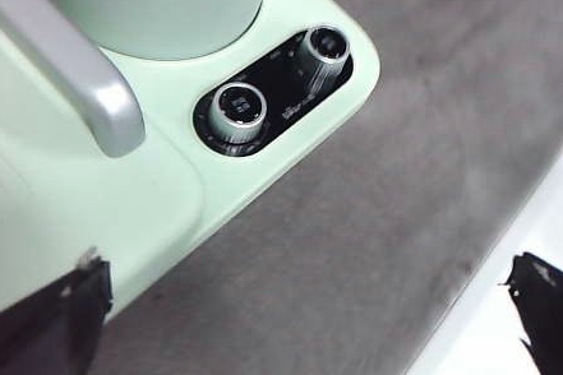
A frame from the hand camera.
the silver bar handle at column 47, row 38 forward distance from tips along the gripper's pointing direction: 17.2 centimetres
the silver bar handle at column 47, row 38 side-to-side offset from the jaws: left 12.7 centimetres
